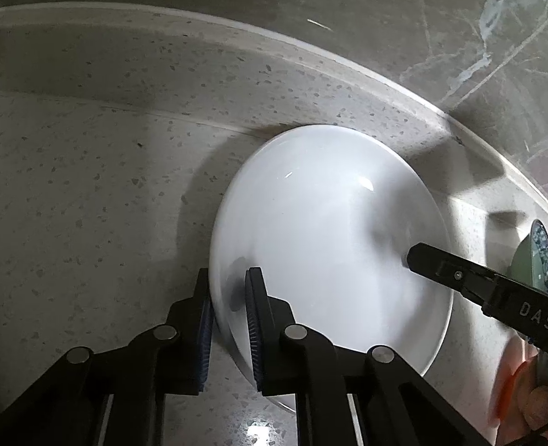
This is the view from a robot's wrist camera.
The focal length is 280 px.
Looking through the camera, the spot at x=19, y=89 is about 113 millimetres away.
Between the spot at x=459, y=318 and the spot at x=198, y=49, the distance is 263 millimetres.
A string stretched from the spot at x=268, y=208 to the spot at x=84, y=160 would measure 103 millimetres.
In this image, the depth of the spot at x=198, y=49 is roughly 117 millimetres.
